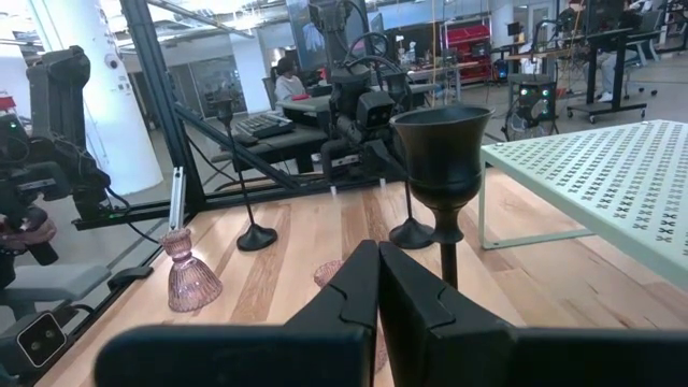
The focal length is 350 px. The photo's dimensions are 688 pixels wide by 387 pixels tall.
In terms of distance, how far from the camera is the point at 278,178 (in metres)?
0.75

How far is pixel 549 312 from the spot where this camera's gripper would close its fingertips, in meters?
0.30

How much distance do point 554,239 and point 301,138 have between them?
2.459 feet

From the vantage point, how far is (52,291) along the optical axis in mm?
663

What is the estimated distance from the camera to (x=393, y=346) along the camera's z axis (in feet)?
0.27

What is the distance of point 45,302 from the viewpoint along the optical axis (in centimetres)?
69.2

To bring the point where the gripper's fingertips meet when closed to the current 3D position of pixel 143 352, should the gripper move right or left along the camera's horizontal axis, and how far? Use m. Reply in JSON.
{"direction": "left", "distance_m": 0.031}

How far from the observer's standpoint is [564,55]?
3642 millimetres

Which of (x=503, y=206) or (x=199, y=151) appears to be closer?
(x=503, y=206)

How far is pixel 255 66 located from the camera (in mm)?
3884

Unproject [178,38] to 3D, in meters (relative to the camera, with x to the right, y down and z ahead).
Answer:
(-1.745, -1.647, 3.657)

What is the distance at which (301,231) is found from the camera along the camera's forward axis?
585 millimetres

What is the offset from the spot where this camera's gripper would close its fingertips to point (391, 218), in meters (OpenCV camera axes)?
(0.066, 0.021, 0.466)

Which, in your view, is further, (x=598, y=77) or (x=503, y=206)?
(x=598, y=77)

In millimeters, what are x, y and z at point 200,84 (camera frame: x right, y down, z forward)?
(-1571, -1202, 3793)

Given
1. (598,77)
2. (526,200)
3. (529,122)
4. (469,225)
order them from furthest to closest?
(598,77)
(529,122)
(526,200)
(469,225)

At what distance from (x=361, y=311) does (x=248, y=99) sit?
4.19 metres

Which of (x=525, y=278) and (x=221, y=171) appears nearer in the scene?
(x=525, y=278)

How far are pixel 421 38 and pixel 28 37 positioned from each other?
403.1 cm

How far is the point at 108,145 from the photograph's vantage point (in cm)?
340.1

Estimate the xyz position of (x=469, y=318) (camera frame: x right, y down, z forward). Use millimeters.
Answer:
(22, 22, 61)

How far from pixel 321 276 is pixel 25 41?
4.61 metres

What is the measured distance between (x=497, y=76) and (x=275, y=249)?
4507 millimetres

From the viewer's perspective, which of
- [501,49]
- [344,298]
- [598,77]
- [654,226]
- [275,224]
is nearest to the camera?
[344,298]

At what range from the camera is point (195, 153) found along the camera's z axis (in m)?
0.73

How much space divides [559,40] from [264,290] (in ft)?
13.89

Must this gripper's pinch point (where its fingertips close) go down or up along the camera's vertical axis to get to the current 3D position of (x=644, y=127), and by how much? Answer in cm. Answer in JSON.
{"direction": "up", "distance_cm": 9.3}
